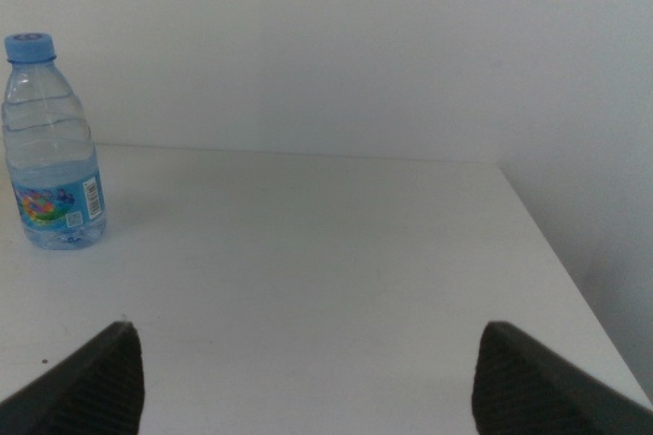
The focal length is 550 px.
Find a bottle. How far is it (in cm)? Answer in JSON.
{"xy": [47, 139], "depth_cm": 40.0}
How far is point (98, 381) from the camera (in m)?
0.093
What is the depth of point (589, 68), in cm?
56.6
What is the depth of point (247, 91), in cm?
59.7
